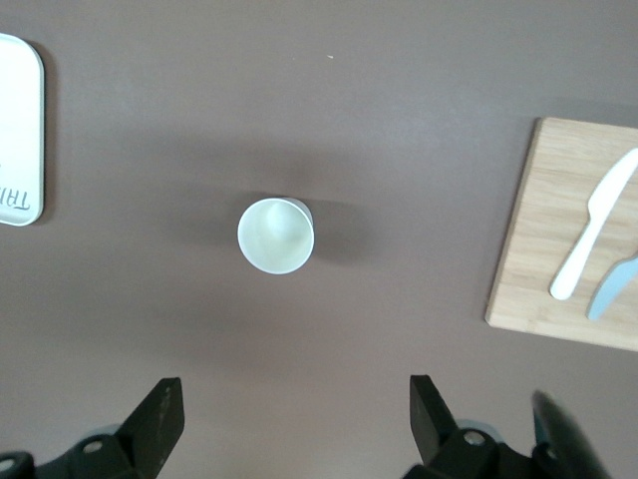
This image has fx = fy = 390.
(1) How much extra distance from the camera does the surface at (250, 456) have compared with the surface at (327, 219)?
1. 9 cm
2. 18 cm
Solution: 1
(2) The surface at (193, 460) from the surface at (620, 192), distance?
1. 91 cm
2. 32 cm
3. 65 cm
4. 46 cm
Solution: 3
(3) Which one is more distant from the lens: the surface at (620, 192) or the surface at (193, 460)?
1. the surface at (193, 460)
2. the surface at (620, 192)
Solution: 1
